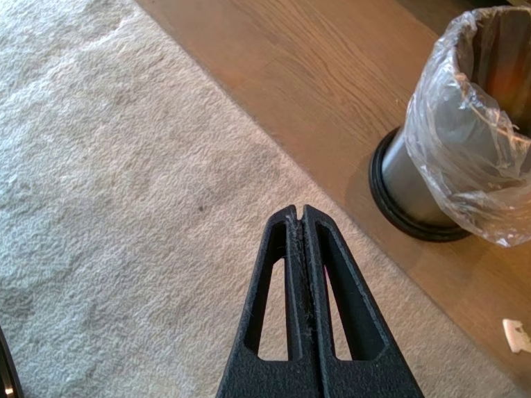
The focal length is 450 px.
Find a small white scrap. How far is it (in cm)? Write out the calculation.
Position in the image: (520, 344)
Endpoints: (505, 319), (525, 351)
Size in the image = sqrt((525 - 505)^2 + (351 - 319)^2) = 38 px
Actual size: about 5.9 cm
Distance = focal length * actual size / size in the image = 450 * 5.9 / 38 = 69.9 cm
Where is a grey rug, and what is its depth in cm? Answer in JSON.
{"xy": [98, 171], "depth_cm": 81.1}
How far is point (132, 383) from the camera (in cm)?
70.0
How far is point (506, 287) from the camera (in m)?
0.773
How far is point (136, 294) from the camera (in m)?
0.743
